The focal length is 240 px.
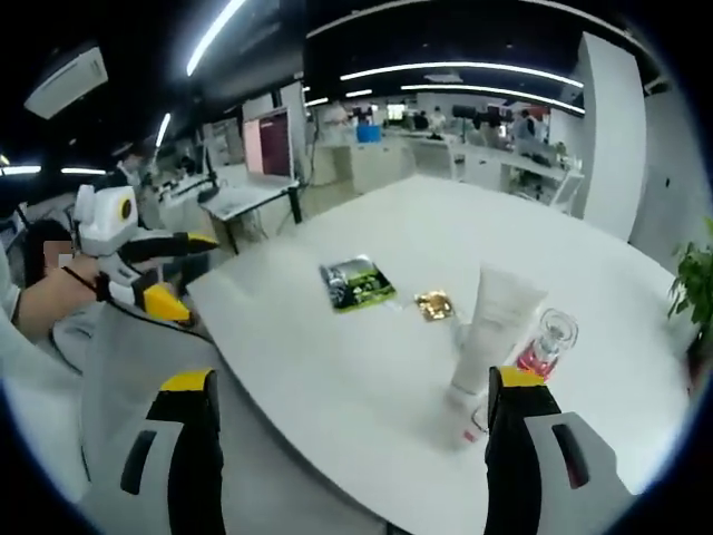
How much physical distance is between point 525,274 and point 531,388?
0.486 metres

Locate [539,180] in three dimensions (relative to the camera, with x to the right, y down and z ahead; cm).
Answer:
(250.2, -118.2, 224.3)

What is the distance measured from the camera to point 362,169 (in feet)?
9.580

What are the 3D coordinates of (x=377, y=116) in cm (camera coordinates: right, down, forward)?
(57.3, -347.7, 457.8)

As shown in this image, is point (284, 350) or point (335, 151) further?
point (335, 151)

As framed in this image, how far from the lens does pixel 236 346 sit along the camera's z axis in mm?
352

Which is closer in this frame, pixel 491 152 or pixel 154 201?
pixel 154 201

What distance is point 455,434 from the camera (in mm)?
210

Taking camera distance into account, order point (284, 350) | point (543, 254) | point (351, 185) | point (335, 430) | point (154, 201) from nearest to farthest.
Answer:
point (335, 430) → point (284, 350) → point (543, 254) → point (154, 201) → point (351, 185)

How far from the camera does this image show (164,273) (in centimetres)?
111.2

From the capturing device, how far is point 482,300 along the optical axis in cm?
17.4

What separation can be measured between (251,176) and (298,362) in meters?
0.782

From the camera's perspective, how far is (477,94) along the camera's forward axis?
133.08 inches

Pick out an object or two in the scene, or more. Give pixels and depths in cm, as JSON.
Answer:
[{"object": "round white table", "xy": [368, 367], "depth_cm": 31.0}, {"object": "crumpled gold wrapper", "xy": [432, 304], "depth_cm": 39.5}, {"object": "red cap", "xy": [545, 342], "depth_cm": 13.5}, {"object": "tall white squeeze tube", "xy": [491, 331], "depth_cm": 17.5}, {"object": "flat green packet", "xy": [357, 282], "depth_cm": 46.4}]

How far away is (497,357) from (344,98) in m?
5.906

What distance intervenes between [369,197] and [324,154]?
9.890ft

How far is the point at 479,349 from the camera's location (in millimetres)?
191

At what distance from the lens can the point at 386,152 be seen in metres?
2.529
